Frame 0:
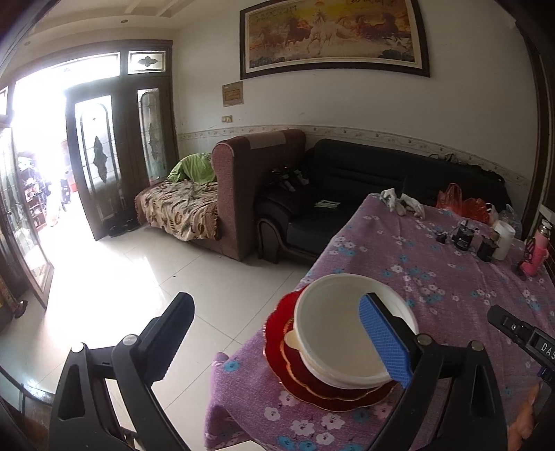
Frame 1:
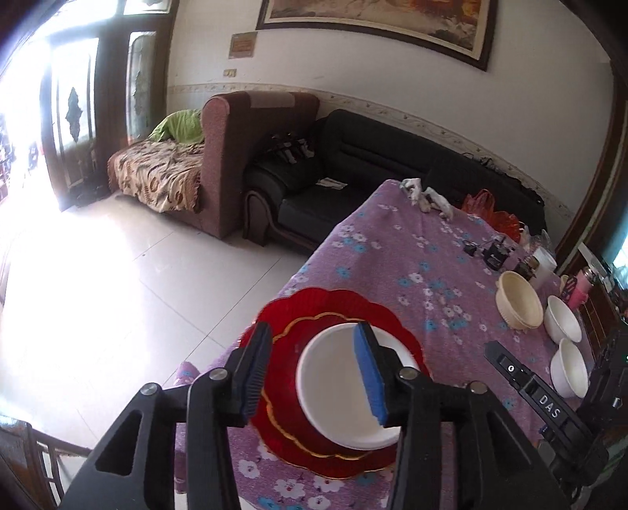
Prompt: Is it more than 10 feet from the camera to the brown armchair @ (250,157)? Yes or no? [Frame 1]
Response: No

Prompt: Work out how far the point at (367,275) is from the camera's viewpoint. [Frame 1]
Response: 1.3 feet

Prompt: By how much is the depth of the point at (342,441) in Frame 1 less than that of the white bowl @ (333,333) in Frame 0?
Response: 0.2 feet

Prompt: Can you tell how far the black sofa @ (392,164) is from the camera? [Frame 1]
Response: 4.8 feet

